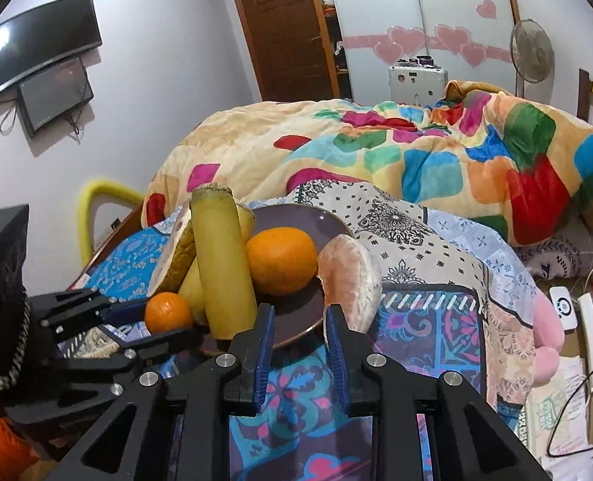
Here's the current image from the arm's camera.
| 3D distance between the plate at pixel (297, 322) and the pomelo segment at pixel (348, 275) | 5.0cm. |
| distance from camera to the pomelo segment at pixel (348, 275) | 16.5cm. |
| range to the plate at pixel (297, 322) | 17.4cm. |
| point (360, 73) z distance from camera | 155.3cm. |
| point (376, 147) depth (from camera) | 49.9cm. |
